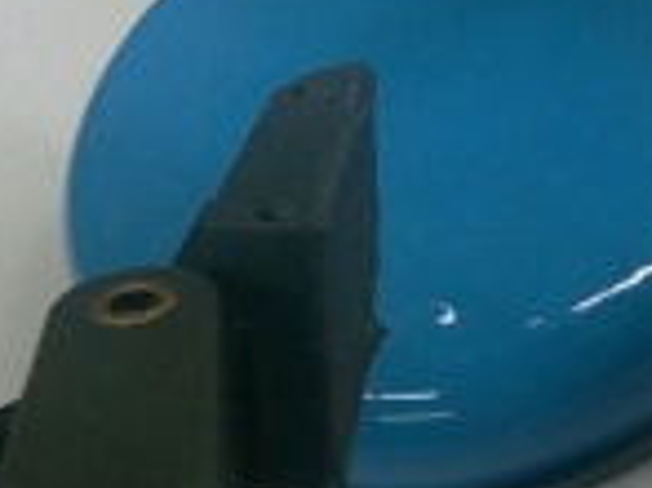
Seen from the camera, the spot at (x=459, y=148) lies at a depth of 0.148 m.
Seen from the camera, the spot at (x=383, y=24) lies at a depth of 0.169 m.
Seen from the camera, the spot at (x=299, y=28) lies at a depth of 0.176 m.
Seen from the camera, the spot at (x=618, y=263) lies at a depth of 0.129 m.
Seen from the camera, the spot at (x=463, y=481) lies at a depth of 0.135 m.
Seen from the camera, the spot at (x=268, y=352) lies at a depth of 0.080 m.
